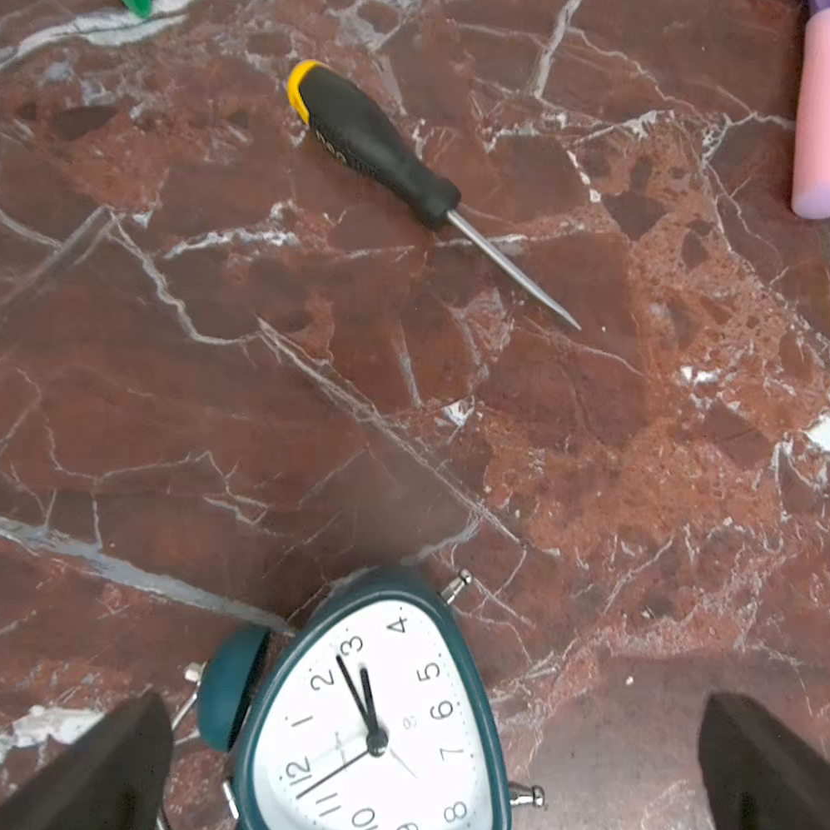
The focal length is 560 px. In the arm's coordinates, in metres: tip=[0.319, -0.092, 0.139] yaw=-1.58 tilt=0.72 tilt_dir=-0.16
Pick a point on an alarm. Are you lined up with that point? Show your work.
Alarm: pixel (371, 743)
Where the gripper would land, going straight down: (399, 651)
Offset right in the image: about -0.008 m
Offset up in the image: about -0.024 m
Image right, in the arm's axes = (cos(yaw), sin(yaw)) = (cos(-1.58), sin(-1.58)) = (-0.009, -1.000)
Image up, in the arm's axes = (-sin(yaw), cos(yaw)) = (1.000, -0.009)
Move = offset right * image right + offset up * image up = -0.008 * (-0.009, -1.000) + (-0.024) * (1.000, -0.009) = (-0.024, 0.008) m
Goal = tip + move = (0.319, -0.092) + (-0.024, 0.008) = (0.295, -0.084) m
Distance to move = sqrt((-0.024)^2 + 0.008^2) = 0.025 m
Lined up (within 0.02 m)? 0.025 >= 0.02, so no
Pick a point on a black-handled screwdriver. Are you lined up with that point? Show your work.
Black-handled screwdriver: pixel (371, 141)
Where the gripper would land, going straight down: (399, 651)
Offset right in the image: about -0.013 m
Offset up in the image: about 0.184 m
Image right, in the arm's axes = (cos(yaw), sin(yaw)) = (cos(-1.58), sin(-1.58)) = (-0.009, -1.000)
Image up, in the arm's axes = (-sin(yaw), cos(yaw)) = (1.000, -0.009)
Move = offset right * image right + offset up * image up = -0.013 * (-0.009, -1.000) + 0.184 * (1.000, -0.009) = (0.184, 0.011) m
Goal = tip + move = (0.319, -0.092) + (0.184, 0.011) = (0.503, -0.081) m
Distance to move = sqrt(0.184^2 + 0.011^2) = 0.184 m
Lined up (within 0.02 m)? 0.184 >= 0.02, so no
